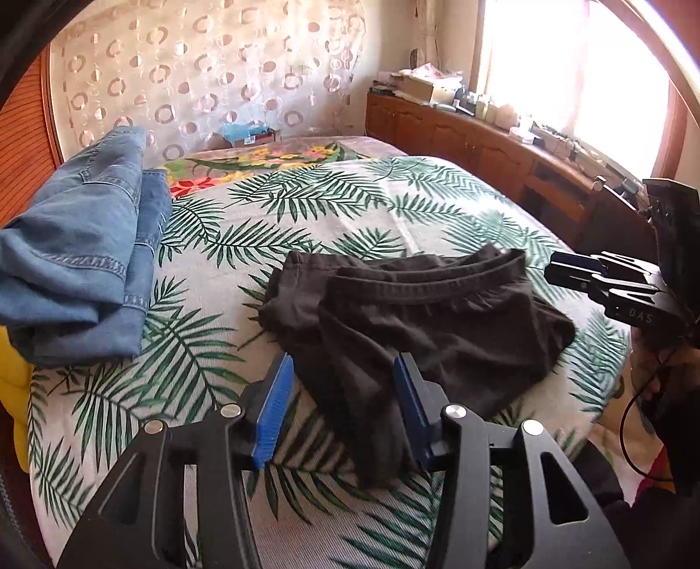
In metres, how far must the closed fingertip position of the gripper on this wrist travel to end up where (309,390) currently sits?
0.038

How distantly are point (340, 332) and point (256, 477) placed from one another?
0.313 feet

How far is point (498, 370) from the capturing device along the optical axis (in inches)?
5.90

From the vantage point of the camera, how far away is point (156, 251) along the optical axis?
0.792 ft

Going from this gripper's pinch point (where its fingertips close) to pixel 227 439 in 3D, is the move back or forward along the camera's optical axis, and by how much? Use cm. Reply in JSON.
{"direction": "back", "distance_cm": 6.7}

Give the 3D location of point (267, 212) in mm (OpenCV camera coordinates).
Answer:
(-87, -96, 289)

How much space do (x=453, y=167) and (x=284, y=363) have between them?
1.578ft

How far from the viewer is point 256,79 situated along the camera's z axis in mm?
1352

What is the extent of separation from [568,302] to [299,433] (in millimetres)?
293

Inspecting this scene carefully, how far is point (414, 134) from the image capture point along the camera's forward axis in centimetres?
153.2

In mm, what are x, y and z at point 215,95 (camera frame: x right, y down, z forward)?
(-866, -1363, 1308)

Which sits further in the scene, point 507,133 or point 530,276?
point 507,133

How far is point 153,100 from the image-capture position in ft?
3.579

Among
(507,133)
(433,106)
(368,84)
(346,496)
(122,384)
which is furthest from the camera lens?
(368,84)

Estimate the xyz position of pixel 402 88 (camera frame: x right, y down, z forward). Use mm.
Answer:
(416, -1468, 1466)

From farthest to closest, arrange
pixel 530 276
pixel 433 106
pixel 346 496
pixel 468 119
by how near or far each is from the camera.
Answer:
pixel 433 106 → pixel 468 119 → pixel 530 276 → pixel 346 496

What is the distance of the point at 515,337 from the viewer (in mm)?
157

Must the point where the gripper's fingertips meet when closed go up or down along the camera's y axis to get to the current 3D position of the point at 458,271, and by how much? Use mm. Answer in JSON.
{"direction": "up", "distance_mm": 51}

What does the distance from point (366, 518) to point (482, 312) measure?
14.2 cm

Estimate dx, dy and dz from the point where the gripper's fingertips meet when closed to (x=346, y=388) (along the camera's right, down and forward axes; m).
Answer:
(0.002, 0.012, 0.001)

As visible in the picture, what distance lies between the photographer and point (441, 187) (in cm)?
36.7

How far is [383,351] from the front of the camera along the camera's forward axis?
137mm

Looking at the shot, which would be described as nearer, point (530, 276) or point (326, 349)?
point (326, 349)

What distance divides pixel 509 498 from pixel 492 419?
0.110 m

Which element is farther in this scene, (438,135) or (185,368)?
(438,135)

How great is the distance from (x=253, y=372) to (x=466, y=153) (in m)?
1.578

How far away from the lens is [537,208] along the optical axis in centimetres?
103.3
